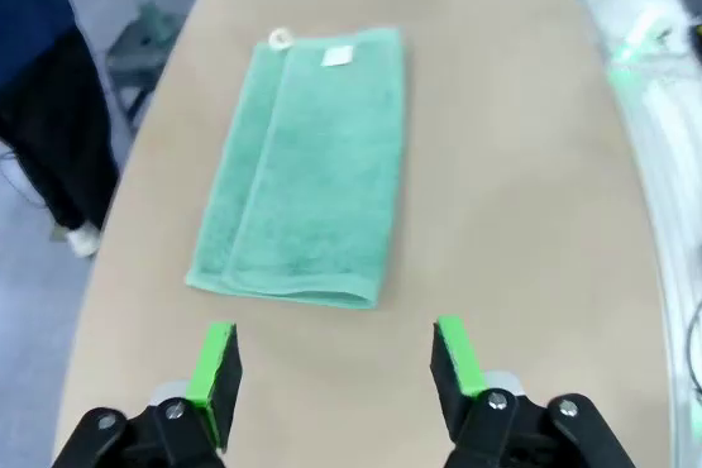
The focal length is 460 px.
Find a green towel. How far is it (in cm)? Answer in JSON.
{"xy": [300, 213], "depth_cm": 45.6}
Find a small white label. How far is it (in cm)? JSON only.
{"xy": [335, 56], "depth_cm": 54.9}
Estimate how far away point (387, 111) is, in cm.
50.4
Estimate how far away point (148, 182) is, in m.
0.492
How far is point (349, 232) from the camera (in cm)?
44.1
